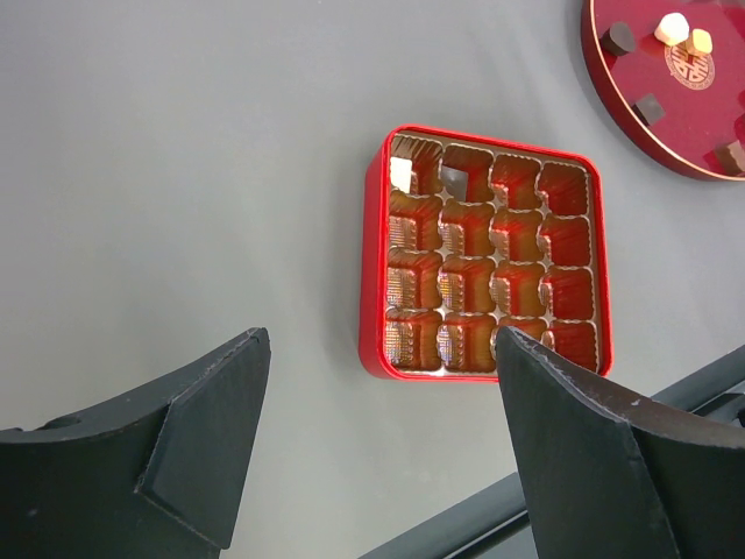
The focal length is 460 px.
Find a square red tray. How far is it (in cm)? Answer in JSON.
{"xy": [490, 245], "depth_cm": 36.3}
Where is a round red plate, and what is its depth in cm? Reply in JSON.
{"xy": [700, 90], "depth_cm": 50.2}
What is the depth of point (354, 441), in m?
0.34
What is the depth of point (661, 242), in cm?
45.1
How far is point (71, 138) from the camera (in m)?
0.32
